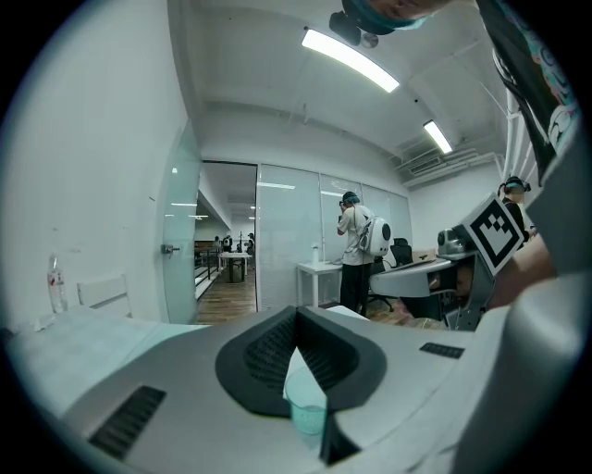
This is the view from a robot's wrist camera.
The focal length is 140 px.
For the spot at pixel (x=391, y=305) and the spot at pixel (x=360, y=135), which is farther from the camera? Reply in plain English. Given the spot at pixel (x=391, y=305) and the spot at pixel (x=360, y=135), the farther one from the lens is the spot at pixel (x=360, y=135).
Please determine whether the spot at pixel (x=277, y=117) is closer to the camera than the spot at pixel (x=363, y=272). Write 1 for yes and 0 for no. 0
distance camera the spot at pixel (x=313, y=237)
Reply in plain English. Relative to the camera, the spot at pixel (x=313, y=237) sits at a depth of 7.3 feet.
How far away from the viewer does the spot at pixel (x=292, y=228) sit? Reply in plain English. The spot at pixel (x=292, y=228) appears at a camera distance of 6.9 feet.
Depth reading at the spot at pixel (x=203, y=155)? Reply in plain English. The range from the camera to the spot at pixel (x=203, y=155) is 5.6 feet.
